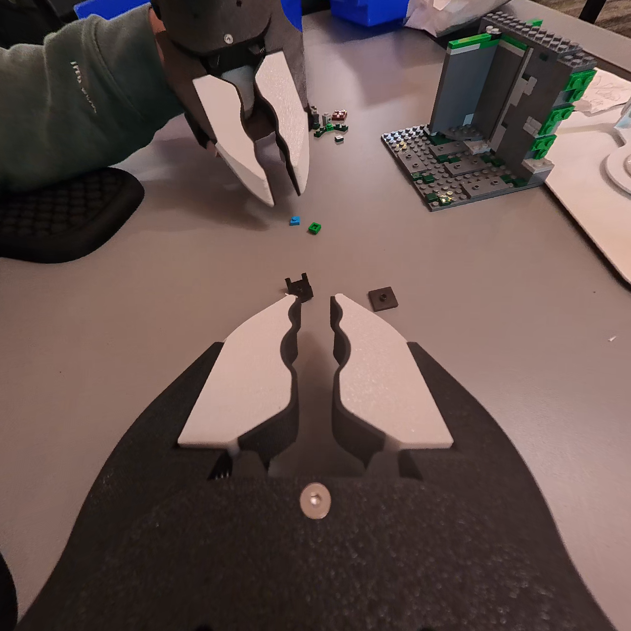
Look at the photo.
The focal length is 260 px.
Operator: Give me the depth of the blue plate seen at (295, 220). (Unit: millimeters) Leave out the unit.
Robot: 232
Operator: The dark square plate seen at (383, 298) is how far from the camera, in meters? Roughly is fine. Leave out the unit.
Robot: 0.18
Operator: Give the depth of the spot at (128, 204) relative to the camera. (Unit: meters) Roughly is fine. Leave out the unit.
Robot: 0.27
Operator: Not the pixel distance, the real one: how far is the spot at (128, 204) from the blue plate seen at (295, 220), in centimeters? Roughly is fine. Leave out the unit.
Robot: 18
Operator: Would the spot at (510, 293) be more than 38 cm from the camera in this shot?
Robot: Nope.
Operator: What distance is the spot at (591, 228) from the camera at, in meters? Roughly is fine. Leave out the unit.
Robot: 0.19
